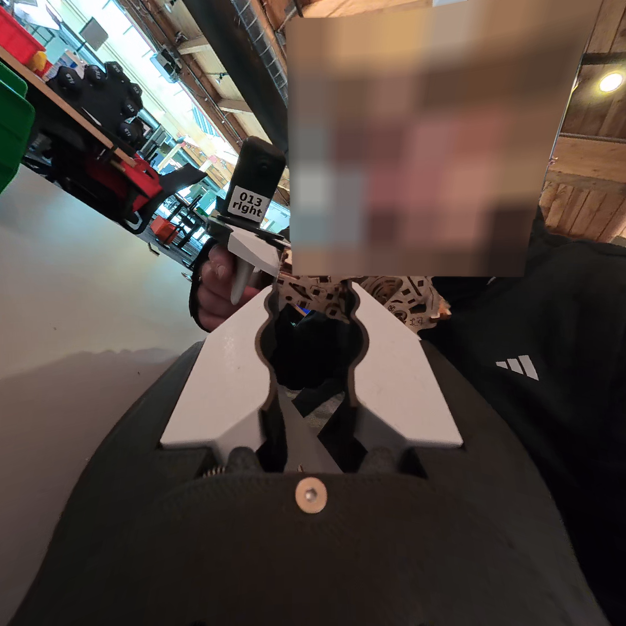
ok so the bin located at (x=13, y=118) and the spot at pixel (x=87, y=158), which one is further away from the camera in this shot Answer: spot at pixel (x=87, y=158)
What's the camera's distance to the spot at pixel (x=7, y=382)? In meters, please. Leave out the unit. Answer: 0.131
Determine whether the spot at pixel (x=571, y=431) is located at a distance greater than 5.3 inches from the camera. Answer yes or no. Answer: Yes.
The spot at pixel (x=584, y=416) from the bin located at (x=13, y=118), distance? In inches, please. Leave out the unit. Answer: 21.3
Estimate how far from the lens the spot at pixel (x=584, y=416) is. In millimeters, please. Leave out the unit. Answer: 253
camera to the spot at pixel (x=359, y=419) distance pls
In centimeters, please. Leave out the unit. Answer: 7.0
